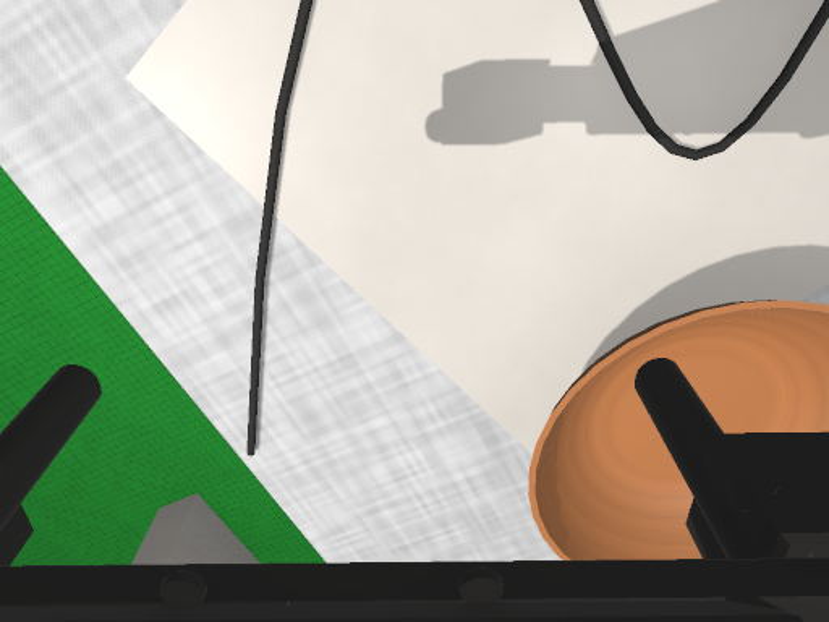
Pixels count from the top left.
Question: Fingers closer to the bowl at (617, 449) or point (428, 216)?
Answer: closer: point (428, 216)

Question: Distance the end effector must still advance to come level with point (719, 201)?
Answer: Around 130mm forward.

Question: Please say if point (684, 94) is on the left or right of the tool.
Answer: Right, I think.

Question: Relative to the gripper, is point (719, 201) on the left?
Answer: no

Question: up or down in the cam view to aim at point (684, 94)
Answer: Move up in the image.

